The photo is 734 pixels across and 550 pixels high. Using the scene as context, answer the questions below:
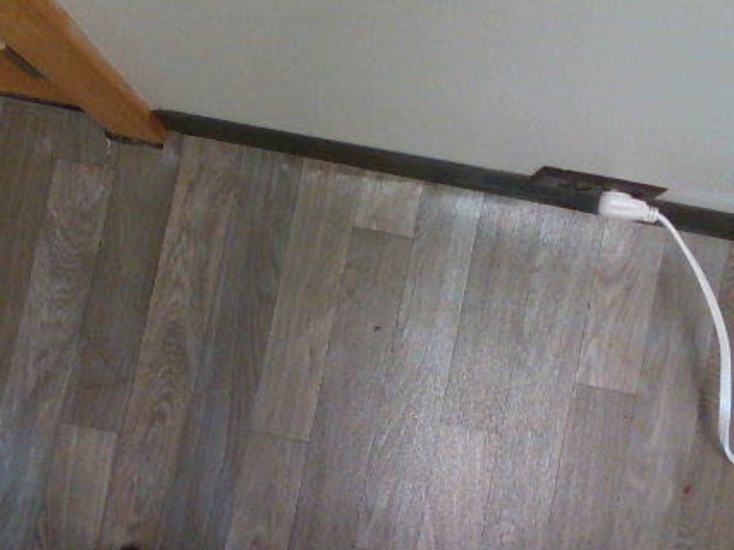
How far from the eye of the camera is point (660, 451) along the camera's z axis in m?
1.179

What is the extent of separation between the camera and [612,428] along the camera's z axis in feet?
3.864

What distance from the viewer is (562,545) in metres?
1.171

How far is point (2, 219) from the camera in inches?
46.17

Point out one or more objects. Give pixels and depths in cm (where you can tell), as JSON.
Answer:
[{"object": "black outlet", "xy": [595, 184]}, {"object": "white plug", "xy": [626, 208]}, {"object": "grey wood-plank floor", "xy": [286, 430], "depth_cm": 117.0}]

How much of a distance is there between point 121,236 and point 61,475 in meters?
0.277

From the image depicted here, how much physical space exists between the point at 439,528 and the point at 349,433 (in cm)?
14.3

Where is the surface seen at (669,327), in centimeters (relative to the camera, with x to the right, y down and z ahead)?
(33.6, 5.8, 118.4)

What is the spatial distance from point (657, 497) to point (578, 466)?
9.2 centimetres

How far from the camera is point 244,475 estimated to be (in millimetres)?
1167

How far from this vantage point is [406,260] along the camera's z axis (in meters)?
1.180

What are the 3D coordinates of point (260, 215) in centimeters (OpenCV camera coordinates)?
(-12.1, -6.8, 117.8)

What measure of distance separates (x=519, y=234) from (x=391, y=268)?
0.150 m

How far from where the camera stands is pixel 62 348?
3.837 ft

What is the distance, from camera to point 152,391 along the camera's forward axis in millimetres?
1169
